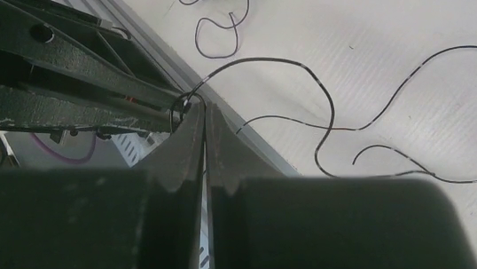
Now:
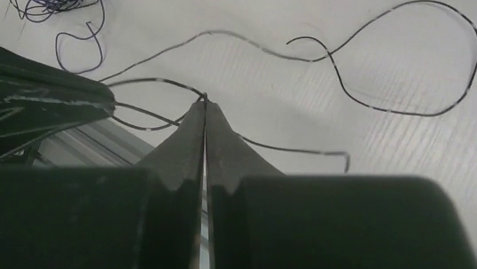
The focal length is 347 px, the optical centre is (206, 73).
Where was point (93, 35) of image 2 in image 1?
[234, 25]
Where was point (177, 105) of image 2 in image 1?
[300, 109]
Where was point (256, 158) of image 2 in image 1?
on the gripper
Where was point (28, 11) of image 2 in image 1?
out of view
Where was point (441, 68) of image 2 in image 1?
out of view
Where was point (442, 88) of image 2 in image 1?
out of view
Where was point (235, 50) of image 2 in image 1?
[374, 68]
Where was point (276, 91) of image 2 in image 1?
[412, 121]
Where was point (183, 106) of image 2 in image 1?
[306, 111]
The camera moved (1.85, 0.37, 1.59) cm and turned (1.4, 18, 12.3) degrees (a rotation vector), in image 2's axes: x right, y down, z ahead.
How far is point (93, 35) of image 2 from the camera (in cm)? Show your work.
In image 1: (234, 25)
Lens distortion: small
Corrected for the turn = (234, 25) rotated by (-1.4, -18, -12.3) degrees = (114, 39)
Parallax in x = 114 - 93 = 21 px
Pixels from centre = 114 - 206 = -92 px
Depth = (focal length × move right - pixels from centre × move ahead) / parallax = (347 × 1.85 - (-92) × 1.59) / 21 = (641.95 - (-146.28)) / 21 = 788.23 / 21 = 37.5 cm
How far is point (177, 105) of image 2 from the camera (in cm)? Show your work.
In image 1: (300, 109)
Lens distortion: small
Corrected for the turn = (300, 109) rotated by (-1.4, -18, -12.3) degrees = (196, 107)
Parallax in x = 196 - 177 = 19 px
Pixels from centre = 196 - 206 = -10 px
Depth = (focal length × move right - pixels from centre × move ahead) / parallax = (347 × 1.85 - (-10) × 1.59) / 19 = (641.95 - (-15.9)) / 19 = 657.85 / 19 = 34.6 cm
